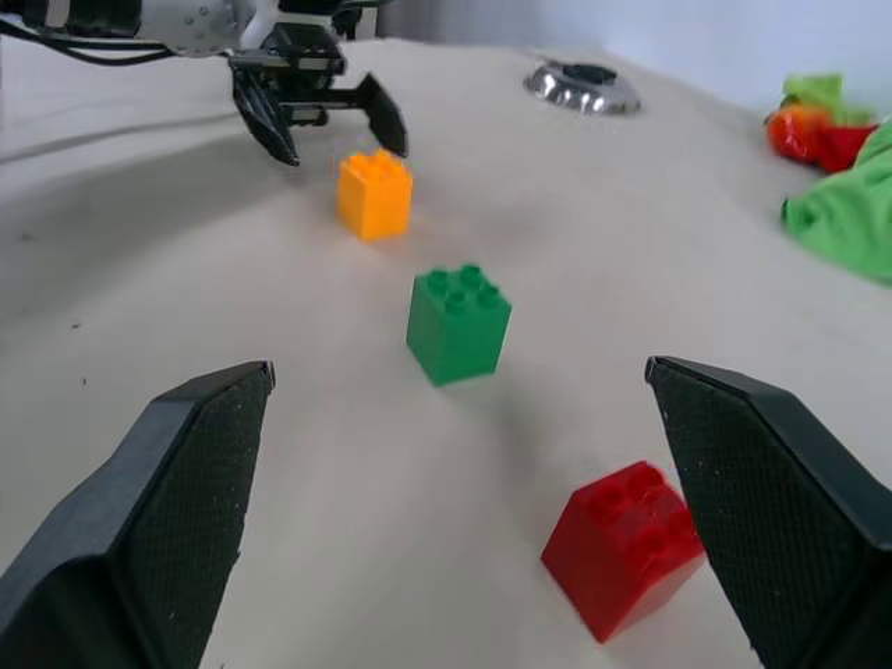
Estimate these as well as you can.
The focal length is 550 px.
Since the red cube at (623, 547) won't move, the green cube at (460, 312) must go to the right in the image to meet it.
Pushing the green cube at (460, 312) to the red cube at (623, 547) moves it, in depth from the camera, closer
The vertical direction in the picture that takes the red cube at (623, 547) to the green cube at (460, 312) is up.
